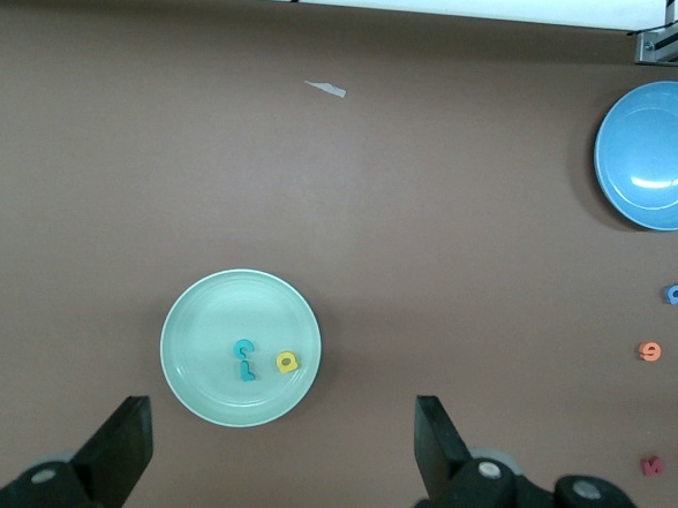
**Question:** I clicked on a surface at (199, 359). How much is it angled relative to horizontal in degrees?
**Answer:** 7

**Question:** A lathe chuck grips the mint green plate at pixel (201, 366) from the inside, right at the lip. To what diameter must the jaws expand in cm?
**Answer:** 18.6

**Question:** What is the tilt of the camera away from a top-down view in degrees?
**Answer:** 7

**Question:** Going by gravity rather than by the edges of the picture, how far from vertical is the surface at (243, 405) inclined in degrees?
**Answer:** 62

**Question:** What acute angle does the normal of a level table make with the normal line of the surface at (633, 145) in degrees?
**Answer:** 2

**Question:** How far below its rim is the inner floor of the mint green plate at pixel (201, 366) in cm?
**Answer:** 2.1

